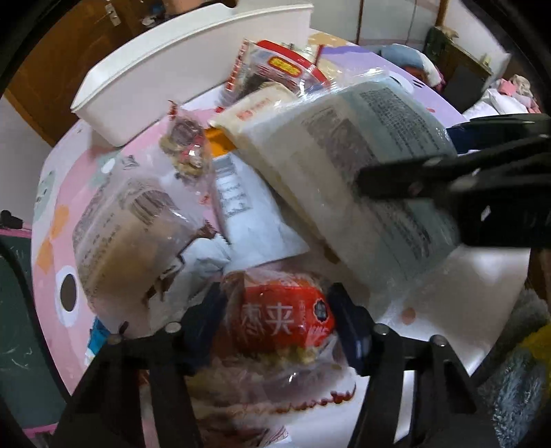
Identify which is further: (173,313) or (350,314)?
(173,313)

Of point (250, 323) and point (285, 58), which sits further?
point (285, 58)

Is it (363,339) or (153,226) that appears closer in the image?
(363,339)

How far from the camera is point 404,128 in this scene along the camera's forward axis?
0.314 ft

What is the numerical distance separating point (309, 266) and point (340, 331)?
55mm

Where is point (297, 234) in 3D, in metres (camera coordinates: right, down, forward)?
(0.015, 0.000, 0.134)

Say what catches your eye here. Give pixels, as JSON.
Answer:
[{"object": "red-labelled clear snack packet", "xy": [282, 321]}]

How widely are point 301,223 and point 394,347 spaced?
0.09 m

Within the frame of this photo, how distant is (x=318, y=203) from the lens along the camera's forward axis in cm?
11.0

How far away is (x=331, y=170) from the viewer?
106 mm

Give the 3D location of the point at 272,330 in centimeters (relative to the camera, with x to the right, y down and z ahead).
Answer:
(-0.1, 3.8, 7.8)

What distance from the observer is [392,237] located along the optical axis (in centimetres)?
9.6

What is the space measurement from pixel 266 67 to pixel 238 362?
0.668ft

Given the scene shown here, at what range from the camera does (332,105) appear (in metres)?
0.11

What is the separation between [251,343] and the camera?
0.08m

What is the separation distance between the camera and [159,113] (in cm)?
19.1

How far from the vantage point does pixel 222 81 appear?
8.08 inches

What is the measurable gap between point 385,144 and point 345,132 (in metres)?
0.02
